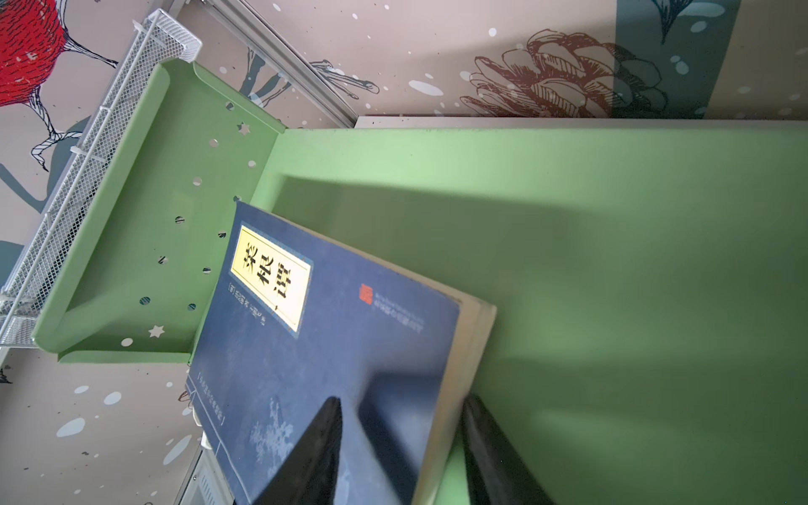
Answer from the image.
tcp to the navy book at (x=324, y=323) along the approach axis, how far
Use millimeters. A rough figure will do.
31 millimetres
How far do the fingertips need to slide left or right to match up with the navy book at (x=324, y=323), in millimeters? A rough figure will do.
Left by 31 millimetres
How far ahead of the fingertips, in the direction they point, is the yellow label at (x=270, y=270), in millimeters? A rough figure will do.
72 millimetres
